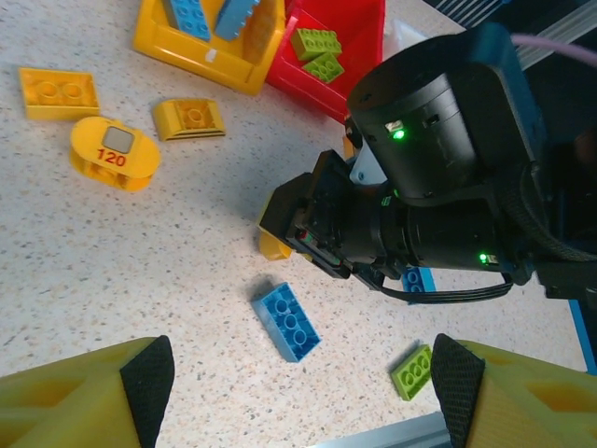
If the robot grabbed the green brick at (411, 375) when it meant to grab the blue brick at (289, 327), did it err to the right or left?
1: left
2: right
2
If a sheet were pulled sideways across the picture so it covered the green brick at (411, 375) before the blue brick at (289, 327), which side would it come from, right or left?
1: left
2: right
2
